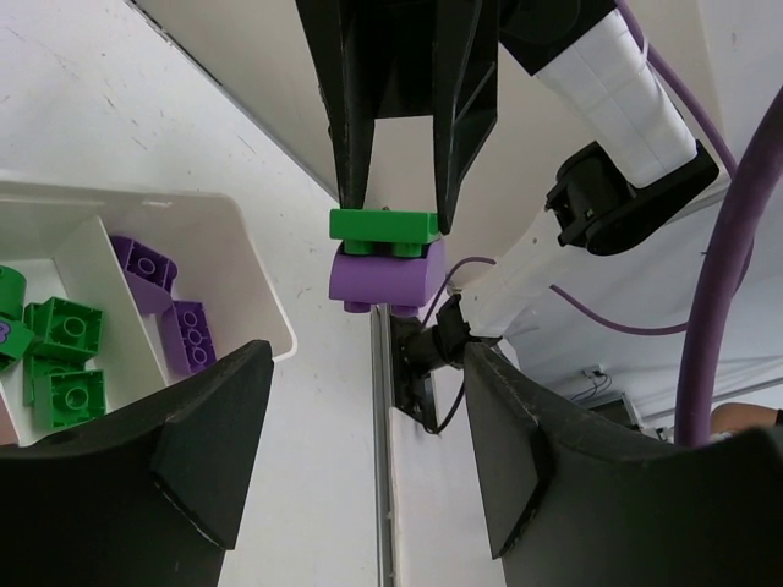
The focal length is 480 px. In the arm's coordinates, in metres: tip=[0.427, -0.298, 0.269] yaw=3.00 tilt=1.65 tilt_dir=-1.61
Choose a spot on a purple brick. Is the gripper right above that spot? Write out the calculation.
Purple brick: at (384, 275)
Spot straight below the gripper: (2, 536)
Error right in the image ≈ -0.010 m, ignoring height (the point only appears right of the landing spot because of the viewpoint)
Error up in the image ≈ 0.016 m
Image right, in the arm's axes = (cos(yaw), sin(yaw)) = (cos(3.00), sin(3.00)) = (-0.990, 0.141)
Image up, in the arm's axes = (-sin(yaw), cos(yaw)) = (-0.141, -0.990)
Move = error right · image right + error up · image up = -0.010 · (-0.990, 0.141) + 0.016 · (-0.141, -0.990) = (0.008, -0.017) m
Target = tip + move = (0.427, -0.298) + (0.008, -0.017) = (0.435, -0.315) m
Distance to move = √(0.008² + (-0.017)²) = 0.019 m
Lined up (within 0.02 m)? 0.019 < 0.02, so yes
